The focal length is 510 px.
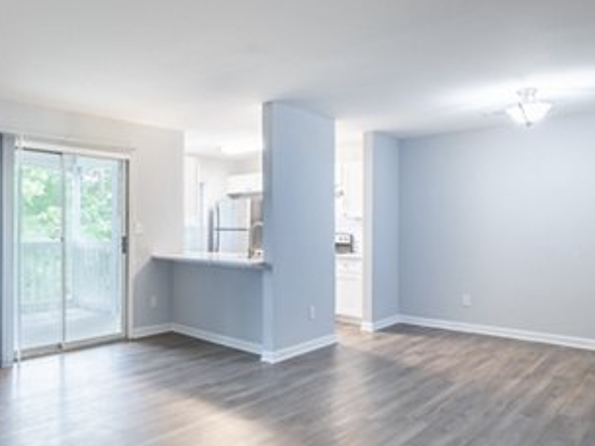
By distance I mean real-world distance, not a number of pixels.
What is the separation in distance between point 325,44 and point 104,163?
3.00 meters

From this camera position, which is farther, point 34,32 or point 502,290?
point 502,290

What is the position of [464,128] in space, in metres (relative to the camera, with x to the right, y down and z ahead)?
(1.91, -1.13, 6.59)

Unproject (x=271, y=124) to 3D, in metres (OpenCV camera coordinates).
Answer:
(-0.29, -0.95, 4.92)

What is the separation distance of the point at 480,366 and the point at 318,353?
4.82 feet

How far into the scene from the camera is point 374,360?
5112 mm

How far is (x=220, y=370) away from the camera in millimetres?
4495

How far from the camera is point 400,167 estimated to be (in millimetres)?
7236

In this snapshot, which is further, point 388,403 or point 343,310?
point 343,310

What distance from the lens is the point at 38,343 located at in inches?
185

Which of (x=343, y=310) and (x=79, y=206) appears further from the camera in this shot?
(x=343, y=310)

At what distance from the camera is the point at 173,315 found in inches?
235

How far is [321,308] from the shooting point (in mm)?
5636

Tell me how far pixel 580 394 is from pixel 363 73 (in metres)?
2.99

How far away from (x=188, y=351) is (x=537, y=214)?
13.6 feet

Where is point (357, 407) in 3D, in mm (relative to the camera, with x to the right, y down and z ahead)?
(388, 1324, 3768)

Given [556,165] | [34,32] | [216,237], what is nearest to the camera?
[34,32]

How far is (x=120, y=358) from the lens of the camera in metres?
4.66

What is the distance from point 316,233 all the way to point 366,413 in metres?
2.25

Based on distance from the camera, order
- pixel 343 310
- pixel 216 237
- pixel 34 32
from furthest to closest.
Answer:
pixel 216 237, pixel 343 310, pixel 34 32

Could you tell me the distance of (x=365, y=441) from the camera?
3195 millimetres

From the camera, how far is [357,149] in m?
7.69

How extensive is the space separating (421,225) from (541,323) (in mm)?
1713
